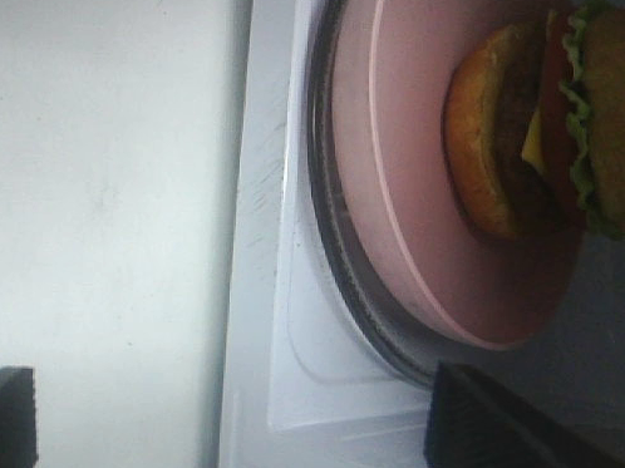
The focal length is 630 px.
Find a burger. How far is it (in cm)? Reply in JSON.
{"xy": [539, 121], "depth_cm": 27.3}
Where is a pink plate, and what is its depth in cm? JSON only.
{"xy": [486, 291], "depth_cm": 30.4}
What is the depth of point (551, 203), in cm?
29.0
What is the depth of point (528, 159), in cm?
27.3
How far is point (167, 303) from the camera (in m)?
0.272
